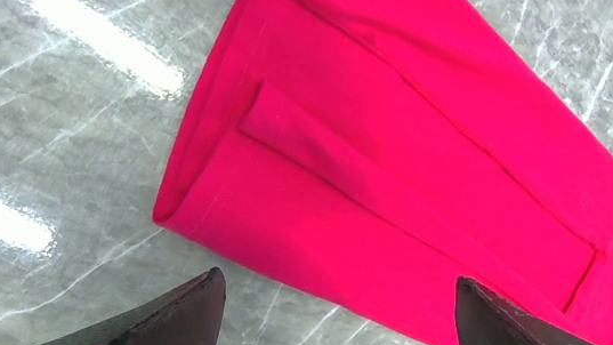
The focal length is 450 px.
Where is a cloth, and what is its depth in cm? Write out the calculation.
Position in the image: (372, 153)
Opposite edges: (385, 325), (512, 51)
Size in pixels = √((512 - 385)² + (325 - 51)²) = 302 px
Physical size ≈ 23.4 cm
Distance from the camera = focal length × physical size / size in pixels = 450 × 23.4 / 302 = 34.9 cm
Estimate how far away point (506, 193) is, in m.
0.390
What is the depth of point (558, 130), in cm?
40.2
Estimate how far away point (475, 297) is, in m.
0.125
